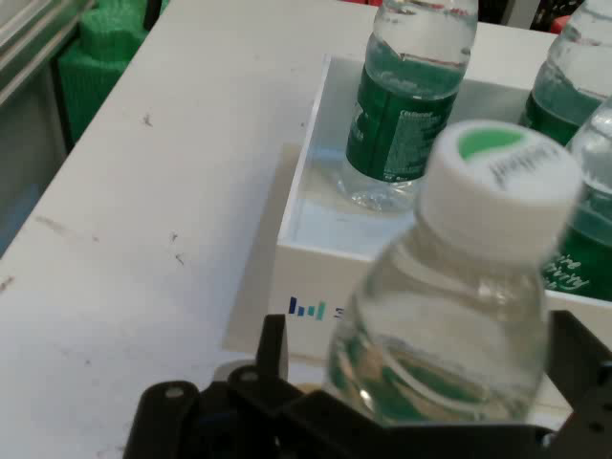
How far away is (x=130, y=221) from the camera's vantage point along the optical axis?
37.3 cm

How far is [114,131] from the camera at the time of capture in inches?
17.40

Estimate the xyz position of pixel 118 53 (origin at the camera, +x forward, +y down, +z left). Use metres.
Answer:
(0.691, -0.209, 0.223)

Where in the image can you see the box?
[316, 206]

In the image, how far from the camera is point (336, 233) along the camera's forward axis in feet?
1.262

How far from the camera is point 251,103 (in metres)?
0.494

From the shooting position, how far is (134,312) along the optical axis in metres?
0.321

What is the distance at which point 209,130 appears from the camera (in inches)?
18.02

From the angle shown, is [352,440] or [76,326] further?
[76,326]

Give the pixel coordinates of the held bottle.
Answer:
(449, 335)

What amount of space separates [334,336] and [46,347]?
0.148 meters

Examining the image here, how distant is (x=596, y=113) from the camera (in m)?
0.255

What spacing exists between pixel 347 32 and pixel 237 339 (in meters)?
0.412

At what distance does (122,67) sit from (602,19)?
1.790 ft

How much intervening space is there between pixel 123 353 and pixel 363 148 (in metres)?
0.189

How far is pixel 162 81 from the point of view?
50.2 cm

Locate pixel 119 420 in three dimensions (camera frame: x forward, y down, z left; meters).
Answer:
(0.275, 0.090, 0.088)

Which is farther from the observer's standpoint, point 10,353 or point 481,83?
point 481,83

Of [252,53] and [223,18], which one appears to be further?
[223,18]
